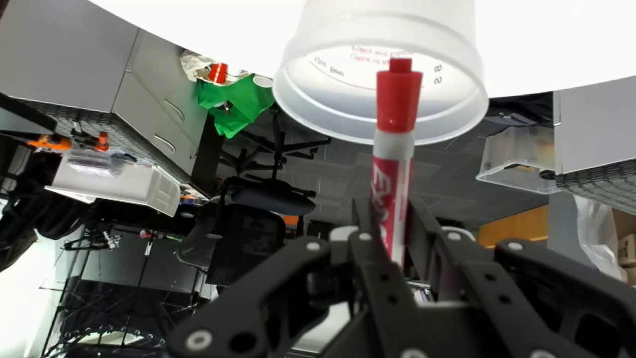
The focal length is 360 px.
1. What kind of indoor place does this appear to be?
a cluttered lab or workshop
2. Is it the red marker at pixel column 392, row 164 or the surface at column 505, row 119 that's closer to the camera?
red marker at pixel column 392, row 164
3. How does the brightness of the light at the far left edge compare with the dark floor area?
The left edge has a very bright, washed-out patch, while the floor area is much darker.
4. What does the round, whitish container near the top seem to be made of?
translucent plastic
